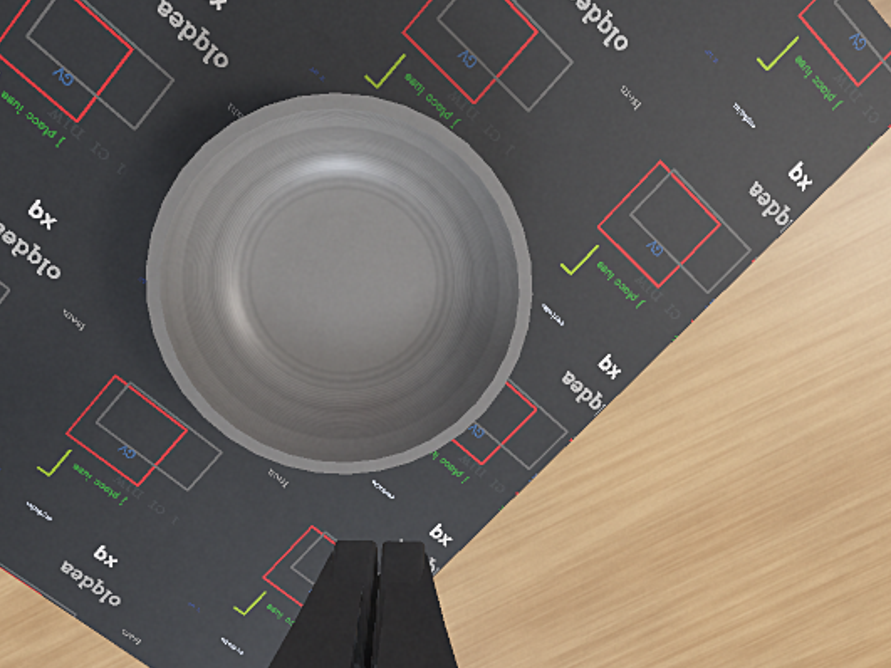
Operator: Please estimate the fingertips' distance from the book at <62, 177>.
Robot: ~13.2 cm.
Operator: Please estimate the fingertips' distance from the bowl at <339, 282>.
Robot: ~9.7 cm.
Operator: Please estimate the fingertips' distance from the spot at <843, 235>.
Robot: ~17.6 cm.
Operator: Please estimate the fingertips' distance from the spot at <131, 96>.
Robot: ~13.1 cm.
